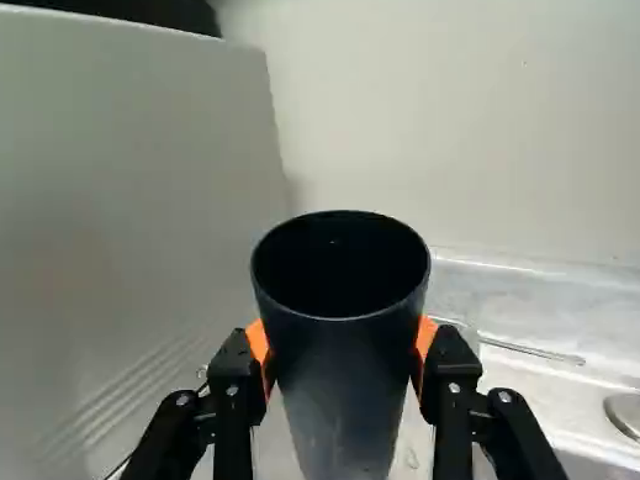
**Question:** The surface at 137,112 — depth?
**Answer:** around 21.4 centimeters

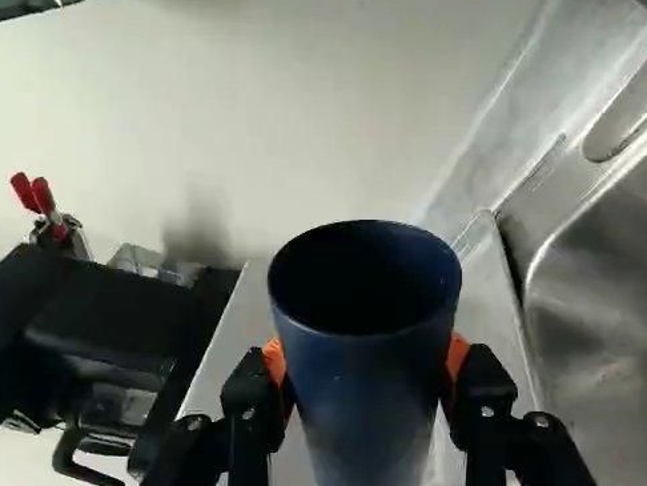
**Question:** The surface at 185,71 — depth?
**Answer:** around 44.7 centimeters

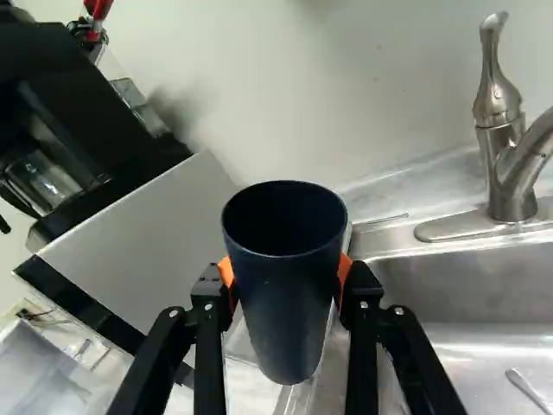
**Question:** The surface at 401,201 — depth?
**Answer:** around 43.5 centimeters

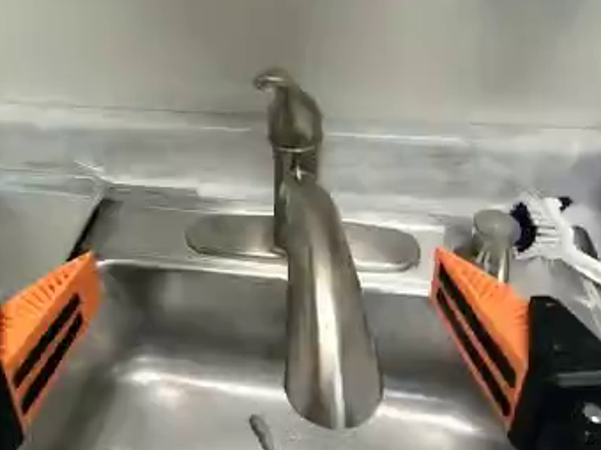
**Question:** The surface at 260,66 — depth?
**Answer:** around 43.1 centimeters

